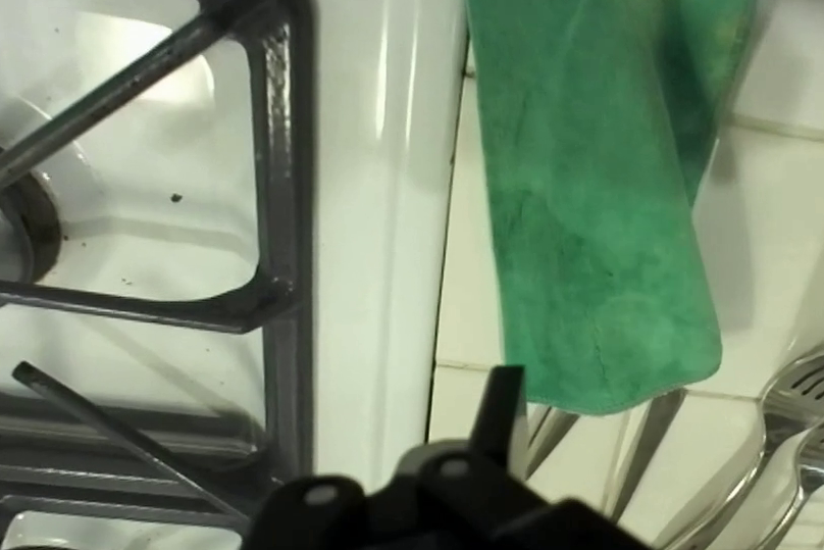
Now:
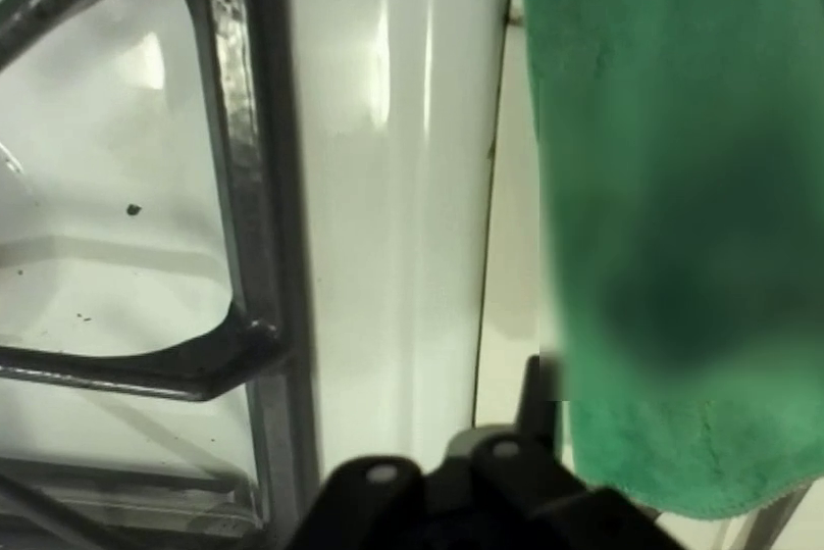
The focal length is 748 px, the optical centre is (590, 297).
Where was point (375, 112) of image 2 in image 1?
[372, 127]
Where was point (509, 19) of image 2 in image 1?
[465, 73]
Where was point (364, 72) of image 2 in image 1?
[366, 104]
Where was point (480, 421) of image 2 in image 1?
[440, 357]
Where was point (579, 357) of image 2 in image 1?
[509, 302]
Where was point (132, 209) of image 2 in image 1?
[175, 198]
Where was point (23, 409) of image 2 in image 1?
[68, 356]
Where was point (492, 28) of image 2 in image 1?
[454, 75]
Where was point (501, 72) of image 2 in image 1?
[460, 106]
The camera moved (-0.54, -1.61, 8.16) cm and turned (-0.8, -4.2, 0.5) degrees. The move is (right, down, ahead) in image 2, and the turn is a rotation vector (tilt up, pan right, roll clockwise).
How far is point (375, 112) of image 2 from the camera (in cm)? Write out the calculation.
In image 1: (372, 127)
Lens distortion: small
Without the rotation = (372, 127) rotated by (0.8, 4.2, -0.5) degrees = (428, 121)
Shift in x = 428 − 375 = 53 px
Pixels from centre = 428 − 590 = -162 px
Depth = (focal length × move right − pixels from centre × move ahead) / shift = (748 × (-0.54) − (-162) × 8.16) / 53 = (-403.92 − (-1321.92)) / 53 = 918 / 53 = 17.3 cm
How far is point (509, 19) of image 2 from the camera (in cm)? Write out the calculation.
In image 1: (465, 73)
Lens distortion: small
Without the rotation = (465, 73) rotated by (0.8, 4.2, -0.5) degrees = (518, 65)
Shift in y = 65 − 19 = 46 px
Pixels from centre = 65 − 297 = -232 px
Depth = (focal length × move down − pixels from centre × move ahead) / shift = (748 × (-1.61) − (-232) × 8.16) / 46 = (-1204.28 − (-1893.12)) / 46 = 688.84 / 46 = 15.0 cm
